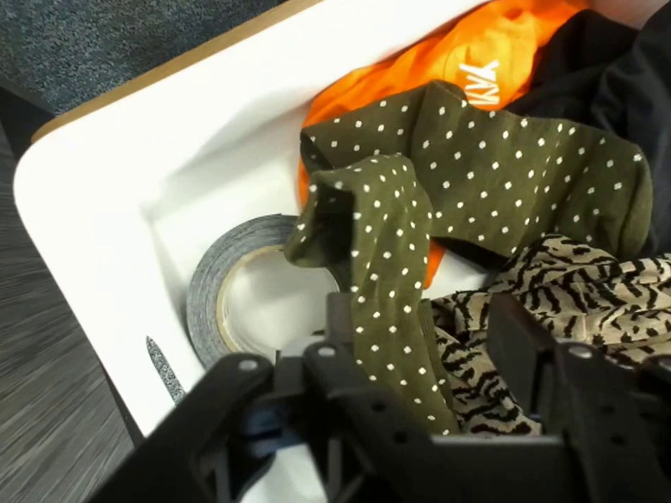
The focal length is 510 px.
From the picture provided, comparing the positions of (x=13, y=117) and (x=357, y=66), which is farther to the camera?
(x=13, y=117)

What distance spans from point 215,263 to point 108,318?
10.2cm

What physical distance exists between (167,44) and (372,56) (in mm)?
803

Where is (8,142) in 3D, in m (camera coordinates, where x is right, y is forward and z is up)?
(-0.464, 0.723, 0.154)

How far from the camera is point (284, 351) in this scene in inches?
14.57

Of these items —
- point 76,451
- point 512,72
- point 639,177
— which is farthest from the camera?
point 76,451

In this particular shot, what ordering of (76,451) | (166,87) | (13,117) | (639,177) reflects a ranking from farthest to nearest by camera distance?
(13,117), (76,451), (639,177), (166,87)

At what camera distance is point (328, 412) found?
0.10 m

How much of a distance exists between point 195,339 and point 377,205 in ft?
0.47

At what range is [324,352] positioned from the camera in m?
0.12

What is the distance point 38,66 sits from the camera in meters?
0.97

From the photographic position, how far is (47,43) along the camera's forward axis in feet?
3.19

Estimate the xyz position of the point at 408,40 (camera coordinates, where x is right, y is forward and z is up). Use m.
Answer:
(0.048, 0.338, 0.139)

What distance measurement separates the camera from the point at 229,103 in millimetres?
267

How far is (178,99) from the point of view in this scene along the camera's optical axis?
224mm

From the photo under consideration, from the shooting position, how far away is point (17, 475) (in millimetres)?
477

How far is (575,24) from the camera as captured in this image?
0.34 metres

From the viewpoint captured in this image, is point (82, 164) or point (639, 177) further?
point (639, 177)

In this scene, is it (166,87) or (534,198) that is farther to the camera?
(534,198)

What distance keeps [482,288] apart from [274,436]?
0.28 metres

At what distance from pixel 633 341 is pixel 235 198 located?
27.2 cm

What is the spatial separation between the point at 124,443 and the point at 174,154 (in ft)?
1.93

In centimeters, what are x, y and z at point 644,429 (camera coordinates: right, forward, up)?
(5.5, 9.1, -3.2)
